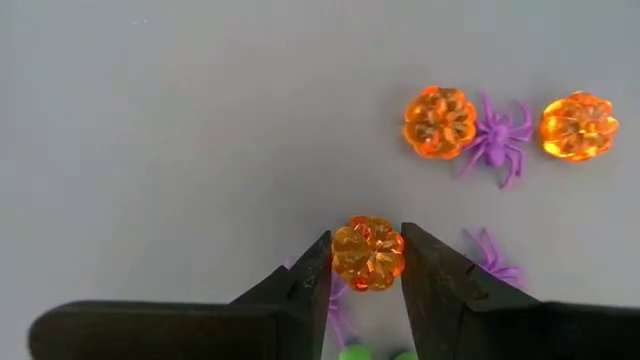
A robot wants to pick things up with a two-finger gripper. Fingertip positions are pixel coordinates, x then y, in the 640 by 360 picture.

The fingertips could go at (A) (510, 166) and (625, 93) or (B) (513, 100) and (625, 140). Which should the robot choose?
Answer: B

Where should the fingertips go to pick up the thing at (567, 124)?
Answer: [[566, 62], [573, 190]]

